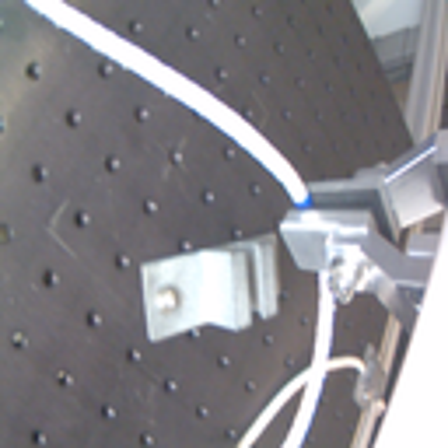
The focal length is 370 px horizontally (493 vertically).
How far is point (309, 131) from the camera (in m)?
0.254
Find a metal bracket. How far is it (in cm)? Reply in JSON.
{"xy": [222, 288], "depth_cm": 18.2}
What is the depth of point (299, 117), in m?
0.248
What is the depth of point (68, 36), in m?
0.155
